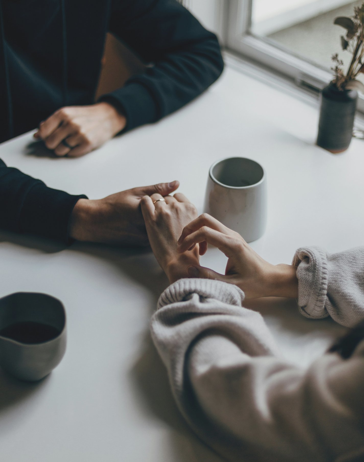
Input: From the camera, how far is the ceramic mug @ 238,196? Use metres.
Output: 0.784 metres from the camera.
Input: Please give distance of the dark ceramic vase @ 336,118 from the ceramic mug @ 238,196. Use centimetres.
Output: About 26.6 centimetres apart.
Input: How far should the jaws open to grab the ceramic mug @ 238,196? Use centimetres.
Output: Something like 8.1 centimetres.
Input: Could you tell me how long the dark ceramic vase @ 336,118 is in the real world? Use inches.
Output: It measures roughly 4.0 inches.
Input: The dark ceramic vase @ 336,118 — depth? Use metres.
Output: It's roughly 0.957 metres from the lens.
